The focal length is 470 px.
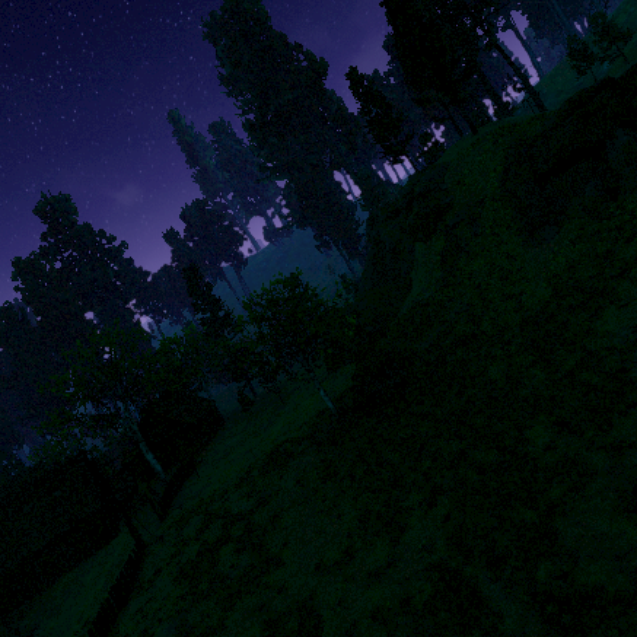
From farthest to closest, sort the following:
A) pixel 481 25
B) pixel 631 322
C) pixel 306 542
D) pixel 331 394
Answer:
pixel 481 25
pixel 331 394
pixel 306 542
pixel 631 322

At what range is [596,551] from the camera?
12.6 metres

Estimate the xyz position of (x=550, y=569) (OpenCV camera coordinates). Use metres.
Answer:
(6.06, 6.47, 13.00)

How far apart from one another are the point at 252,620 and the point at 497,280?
22137 mm

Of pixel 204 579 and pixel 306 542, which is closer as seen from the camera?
pixel 306 542

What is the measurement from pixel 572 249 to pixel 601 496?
47.8 feet

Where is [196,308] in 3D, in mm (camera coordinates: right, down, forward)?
(-19920, -1951, 76232)

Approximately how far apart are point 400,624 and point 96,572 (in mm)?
31736

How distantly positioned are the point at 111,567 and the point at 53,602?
8546 millimetres

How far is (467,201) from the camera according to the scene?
33.8m

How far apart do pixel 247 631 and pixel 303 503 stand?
6.98 m

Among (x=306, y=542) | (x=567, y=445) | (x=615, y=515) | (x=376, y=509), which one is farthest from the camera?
(x=306, y=542)

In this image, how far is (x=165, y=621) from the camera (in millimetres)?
23371

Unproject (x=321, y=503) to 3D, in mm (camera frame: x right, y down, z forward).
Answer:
(156, 9200, 24738)

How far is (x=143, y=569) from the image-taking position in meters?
31.4

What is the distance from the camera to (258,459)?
37.7m

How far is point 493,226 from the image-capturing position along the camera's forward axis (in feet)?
103

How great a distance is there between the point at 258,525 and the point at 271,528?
1374 mm

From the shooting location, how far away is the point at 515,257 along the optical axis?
28790 millimetres

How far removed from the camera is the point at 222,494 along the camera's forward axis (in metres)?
35.1

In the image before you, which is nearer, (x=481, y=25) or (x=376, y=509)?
(x=376, y=509)

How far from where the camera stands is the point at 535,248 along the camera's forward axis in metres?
27.0

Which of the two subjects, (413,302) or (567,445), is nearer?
(567,445)
